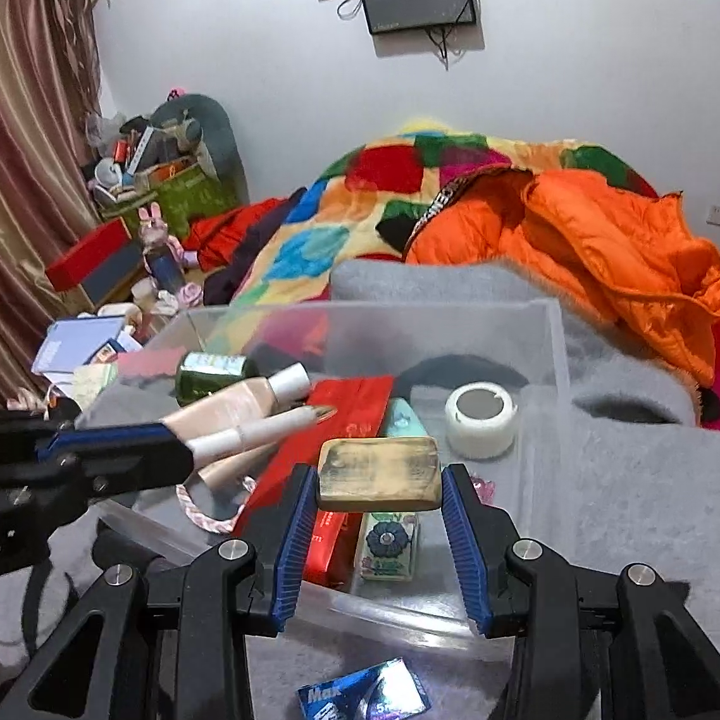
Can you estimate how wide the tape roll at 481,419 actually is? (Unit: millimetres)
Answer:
39 millimetres
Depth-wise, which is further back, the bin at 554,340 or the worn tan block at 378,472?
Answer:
The bin
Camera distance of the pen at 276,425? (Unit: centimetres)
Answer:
15.0 centimetres
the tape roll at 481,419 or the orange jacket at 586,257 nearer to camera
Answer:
The tape roll
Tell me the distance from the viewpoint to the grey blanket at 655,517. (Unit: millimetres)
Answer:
148 millimetres
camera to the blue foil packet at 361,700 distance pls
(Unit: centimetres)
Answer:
11.8 centimetres
